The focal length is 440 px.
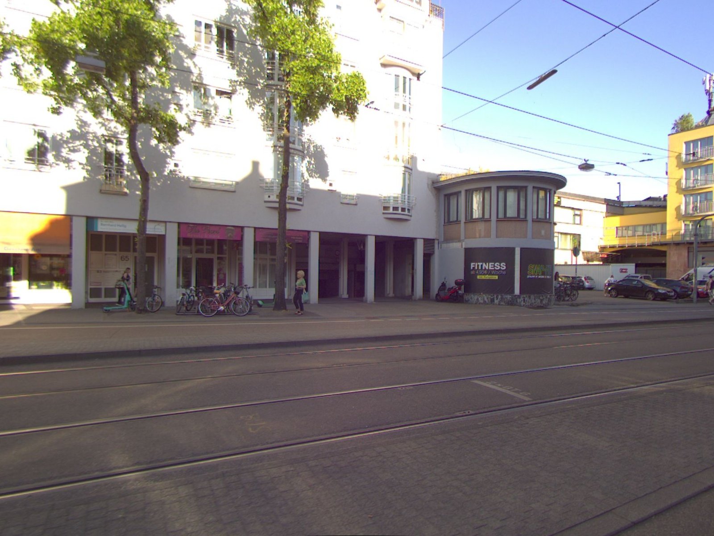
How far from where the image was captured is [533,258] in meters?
22.9

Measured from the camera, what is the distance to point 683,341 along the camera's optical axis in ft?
34.3

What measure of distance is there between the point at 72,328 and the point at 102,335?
2.32 meters

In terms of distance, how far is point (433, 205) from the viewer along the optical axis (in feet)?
84.5

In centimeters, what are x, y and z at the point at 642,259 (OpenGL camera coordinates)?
(3988, 113, -6107)

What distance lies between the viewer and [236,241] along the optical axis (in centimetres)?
2286

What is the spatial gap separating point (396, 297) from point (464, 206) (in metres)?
6.10

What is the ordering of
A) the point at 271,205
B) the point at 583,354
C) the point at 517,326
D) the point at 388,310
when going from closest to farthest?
the point at 583,354, the point at 517,326, the point at 388,310, the point at 271,205

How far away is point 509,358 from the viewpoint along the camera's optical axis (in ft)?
26.6

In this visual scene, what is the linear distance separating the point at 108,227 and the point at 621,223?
56.3 metres

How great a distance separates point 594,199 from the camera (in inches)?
2178

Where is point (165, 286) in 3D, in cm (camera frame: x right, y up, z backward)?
(-803, -74, -1851)

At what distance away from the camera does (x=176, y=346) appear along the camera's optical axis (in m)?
8.42

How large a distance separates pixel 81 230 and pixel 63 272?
372cm

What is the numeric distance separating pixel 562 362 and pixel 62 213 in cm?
1766

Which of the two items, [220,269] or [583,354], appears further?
[220,269]

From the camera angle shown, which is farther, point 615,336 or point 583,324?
point 583,324

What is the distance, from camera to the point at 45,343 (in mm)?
8207

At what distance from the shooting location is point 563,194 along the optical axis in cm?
5222

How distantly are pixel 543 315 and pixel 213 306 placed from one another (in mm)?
11868

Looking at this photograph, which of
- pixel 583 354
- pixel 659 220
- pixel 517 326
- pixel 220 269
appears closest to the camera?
pixel 583 354

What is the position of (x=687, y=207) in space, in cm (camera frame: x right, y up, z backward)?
(3532, 626, -4677)

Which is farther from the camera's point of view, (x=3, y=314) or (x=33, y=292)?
(x=33, y=292)
